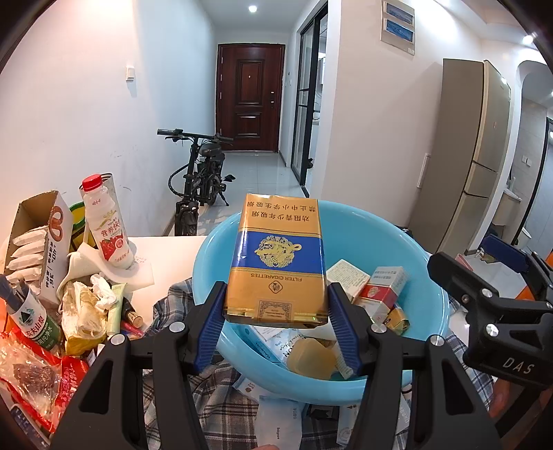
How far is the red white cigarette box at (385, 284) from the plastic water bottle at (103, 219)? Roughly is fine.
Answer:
45cm
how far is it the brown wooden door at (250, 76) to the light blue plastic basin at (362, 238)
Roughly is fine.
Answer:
386cm
